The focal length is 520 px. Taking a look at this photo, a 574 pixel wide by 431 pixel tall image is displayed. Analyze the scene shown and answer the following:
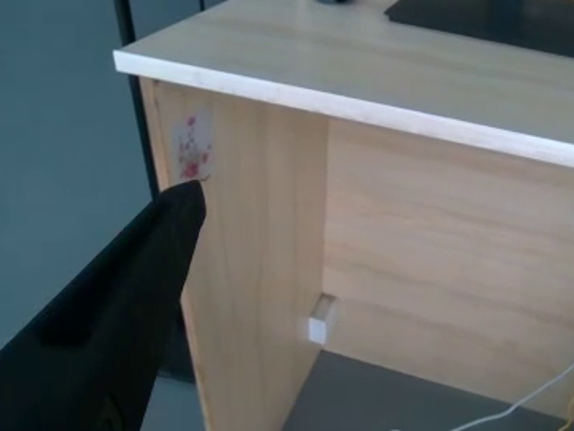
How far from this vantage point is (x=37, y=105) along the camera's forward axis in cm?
228.7

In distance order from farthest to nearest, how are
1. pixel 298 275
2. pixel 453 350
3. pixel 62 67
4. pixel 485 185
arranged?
pixel 62 67 → pixel 453 350 → pixel 298 275 → pixel 485 185

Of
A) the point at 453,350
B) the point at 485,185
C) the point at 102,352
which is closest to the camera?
the point at 102,352

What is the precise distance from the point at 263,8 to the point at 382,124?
9.97 inches

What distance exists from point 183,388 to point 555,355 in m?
0.851

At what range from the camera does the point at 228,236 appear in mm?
697

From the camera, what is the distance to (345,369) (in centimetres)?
127.6

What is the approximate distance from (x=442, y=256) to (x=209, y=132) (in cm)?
59.3

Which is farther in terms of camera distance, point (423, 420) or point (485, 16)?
point (423, 420)

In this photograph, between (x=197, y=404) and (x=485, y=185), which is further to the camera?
(x=197, y=404)

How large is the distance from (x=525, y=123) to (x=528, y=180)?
526mm

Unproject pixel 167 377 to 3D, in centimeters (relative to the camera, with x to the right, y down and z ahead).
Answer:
(-27.7, 38.8, 129.1)

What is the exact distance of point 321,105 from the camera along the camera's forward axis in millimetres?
403

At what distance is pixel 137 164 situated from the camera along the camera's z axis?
1.936 m

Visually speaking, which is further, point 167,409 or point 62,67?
point 62,67

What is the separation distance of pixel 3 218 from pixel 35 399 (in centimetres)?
194.0

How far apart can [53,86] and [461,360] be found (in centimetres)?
204.2

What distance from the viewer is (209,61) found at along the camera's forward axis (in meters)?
0.445

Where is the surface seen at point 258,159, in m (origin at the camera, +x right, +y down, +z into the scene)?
(-0.035, -0.072, 0.707)

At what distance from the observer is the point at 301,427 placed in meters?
1.173

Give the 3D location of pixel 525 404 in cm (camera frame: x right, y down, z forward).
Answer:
(55.1, 44.2, 113.0)

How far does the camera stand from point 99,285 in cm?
9.7

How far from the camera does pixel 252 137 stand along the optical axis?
0.676 metres
